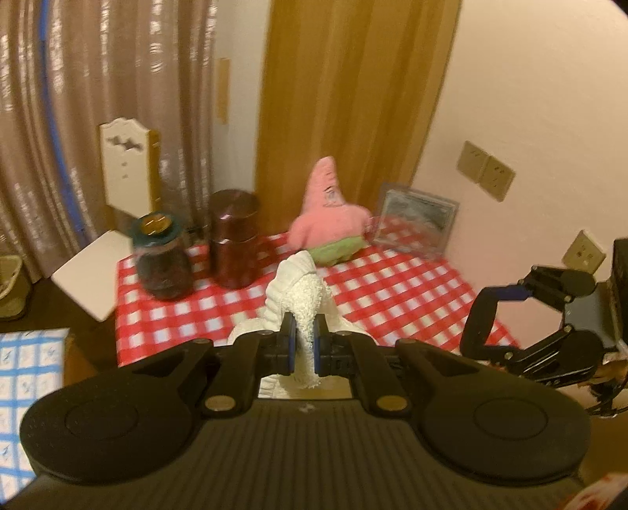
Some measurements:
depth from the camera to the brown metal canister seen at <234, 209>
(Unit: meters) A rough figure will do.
It's roughly 0.52 m from the lens.
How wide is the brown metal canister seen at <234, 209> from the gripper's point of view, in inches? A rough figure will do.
Best guess: 4 in.
